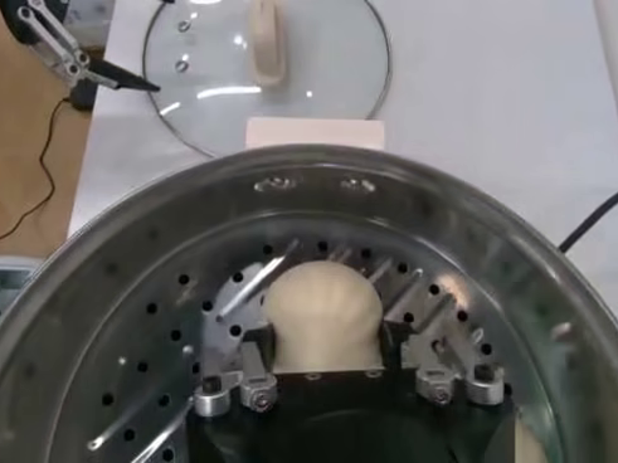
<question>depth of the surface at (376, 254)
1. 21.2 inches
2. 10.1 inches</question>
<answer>2</answer>
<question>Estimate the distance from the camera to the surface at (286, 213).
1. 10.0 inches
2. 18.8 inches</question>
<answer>1</answer>
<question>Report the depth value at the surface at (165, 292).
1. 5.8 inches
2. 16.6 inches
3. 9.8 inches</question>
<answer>3</answer>
